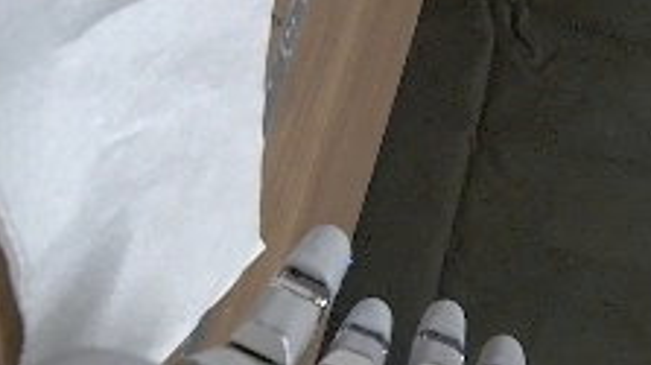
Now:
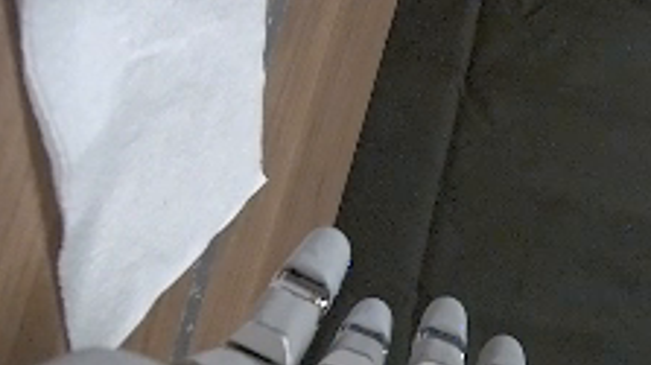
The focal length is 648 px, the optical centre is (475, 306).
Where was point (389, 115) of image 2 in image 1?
[398, 168]
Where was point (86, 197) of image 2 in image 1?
[51, 293]
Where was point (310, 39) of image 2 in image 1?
[315, 99]
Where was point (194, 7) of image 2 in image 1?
[182, 79]
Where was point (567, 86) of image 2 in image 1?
[581, 138]
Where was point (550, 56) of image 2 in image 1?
[563, 108]
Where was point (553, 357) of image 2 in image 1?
out of view
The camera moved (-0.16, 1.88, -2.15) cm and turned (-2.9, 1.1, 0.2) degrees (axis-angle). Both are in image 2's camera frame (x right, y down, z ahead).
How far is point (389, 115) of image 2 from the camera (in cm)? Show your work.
In image 1: (398, 168)
Lens distortion: small, but non-square pixels can throw off triangulation
Depth: about 58.3 cm
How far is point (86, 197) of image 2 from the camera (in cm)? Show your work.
In image 1: (51, 293)
Lens distortion: small, but non-square pixels can throw off triangulation
Depth: about 20.0 cm
